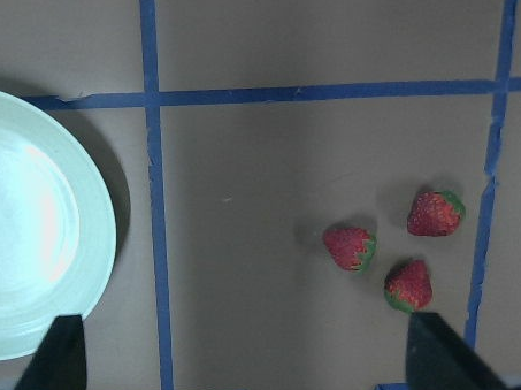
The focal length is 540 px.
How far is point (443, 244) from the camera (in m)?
0.399
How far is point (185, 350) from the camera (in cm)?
42.1
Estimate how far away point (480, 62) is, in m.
0.362
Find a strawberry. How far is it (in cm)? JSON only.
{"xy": [438, 212], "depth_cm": 36.3}
